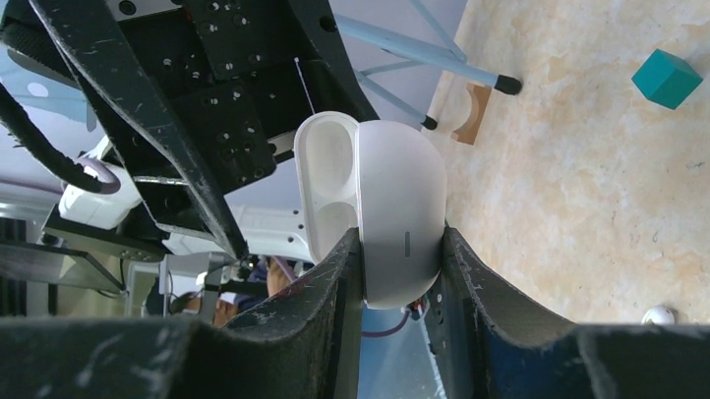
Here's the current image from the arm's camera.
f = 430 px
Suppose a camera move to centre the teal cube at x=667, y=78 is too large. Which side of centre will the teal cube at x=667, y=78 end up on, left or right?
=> left
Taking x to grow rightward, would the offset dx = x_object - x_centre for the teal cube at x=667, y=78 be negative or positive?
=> positive
